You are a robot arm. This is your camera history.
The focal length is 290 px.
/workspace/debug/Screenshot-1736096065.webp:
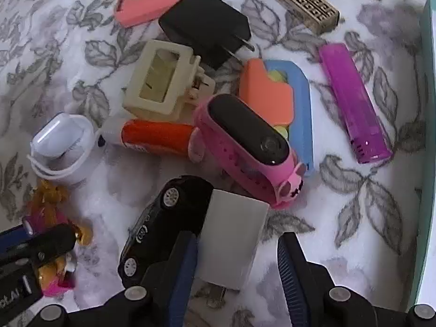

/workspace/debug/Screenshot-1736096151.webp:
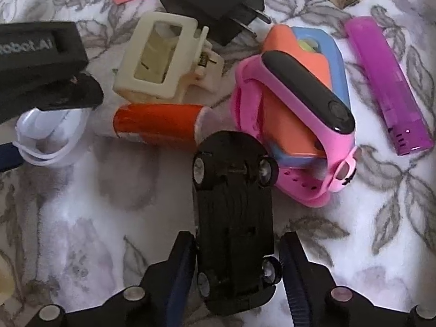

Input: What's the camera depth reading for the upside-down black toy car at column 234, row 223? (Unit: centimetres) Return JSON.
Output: {"result_cm": 10.8}
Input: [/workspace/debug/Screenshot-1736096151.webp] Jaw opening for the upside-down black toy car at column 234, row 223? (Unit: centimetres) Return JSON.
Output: {"result_cm": 3.1}
